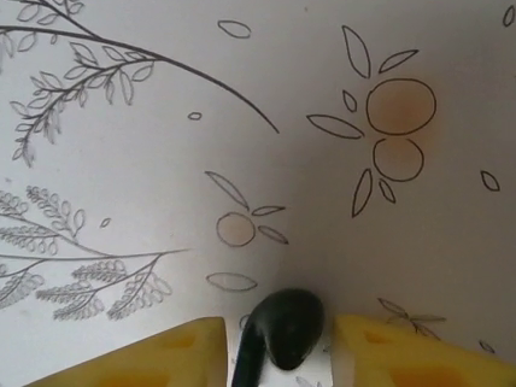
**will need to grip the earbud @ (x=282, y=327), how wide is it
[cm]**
1.5 cm

